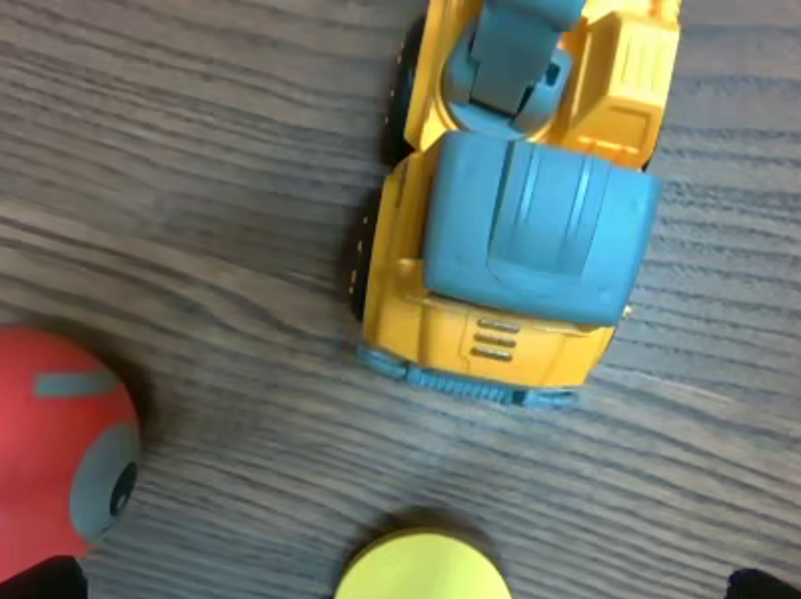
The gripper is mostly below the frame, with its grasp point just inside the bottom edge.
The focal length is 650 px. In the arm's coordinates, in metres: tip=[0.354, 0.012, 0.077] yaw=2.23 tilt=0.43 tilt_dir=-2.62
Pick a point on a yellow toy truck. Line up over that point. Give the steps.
Yellow toy truck: pixel (518, 200)
Spot straight below the gripper: (386, 472)
Gap right in the picture ~ 0.020 m
Gap up in the picture ~ 0.060 m
Picture right, in the arm's axes = (cos(yaw), sin(yaw)) = (cos(2.23), sin(2.23)) = (-0.612, 0.790)
Picture up, in the arm's axes = (-sin(yaw), cos(yaw)) = (-0.790, -0.612)
Move = gap right * picture right + gap up * picture up = 0.020 * (-0.612, 0.790) + 0.060 * (-0.790, -0.612) = (-0.060, -0.021) m
Target = tip + move = (0.354, 0.012) + (-0.060, -0.021) = (0.294, -0.009) m
Distance to move = sqrt((-0.060)**2 + (-0.021)**2) = 0.064 m
Lined up to begin with (within 0.02 m)? 0.064 >= 0.02, so no
